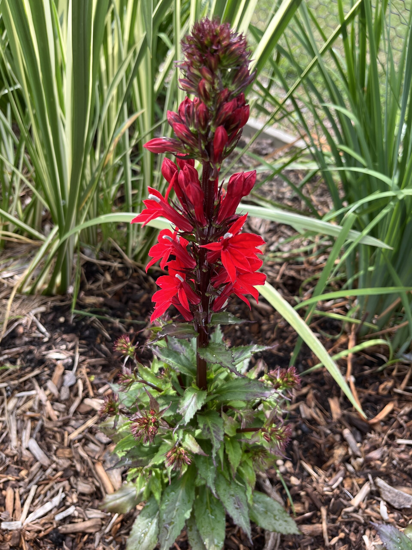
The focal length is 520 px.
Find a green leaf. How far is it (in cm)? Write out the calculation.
Location: (305, 222)
Endpoints: (239, 204), (388, 246)
Size in pixels = √((388 − 239)² + (246 − 204)²) = 155 px
Physical size ≈ 12.9 cm
Depth = focal length × physical size ÷ size in pixels = 520 × 12.9 ÷ 155 = 43.3 cm
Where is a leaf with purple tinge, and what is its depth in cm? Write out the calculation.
Location: (234, 501)
Endpoints: (218, 471), (251, 540)
Size in pixels = √((251 − 218)² + (540 − 471)²) = 76 px
Physical size ≈ 5.6 cm
Depth = focal length × physical size ÷ size in pixels = 520 × 5.6 ÷ 76 = 38.3 cm
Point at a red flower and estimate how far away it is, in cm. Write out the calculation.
Location: (235, 248)
Endpoints: (222, 263), (250, 233)
Size in pixels = √((250 − 222)² + (263 − 233)²) = 41 px
Physical size ≈ 2.3 cm
Depth = focal length × physical size ÷ size in pixels = 520 × 2.3 ÷ 41 = 29.2 cm
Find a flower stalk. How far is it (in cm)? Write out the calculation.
Location: (206, 198)
Endpoints: (197, 385), (211, 22)
Size in pixels = √((211 − 197)² + (385 − 22)²) = 363 px
Physical size ≈ 20.4 cm
Depth = focal length × physical size ÷ size in pixels = 520 × 20.4 ÷ 363 = 29.2 cm
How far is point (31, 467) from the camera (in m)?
0.47
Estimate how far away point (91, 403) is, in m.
0.52
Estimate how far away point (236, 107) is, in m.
0.27
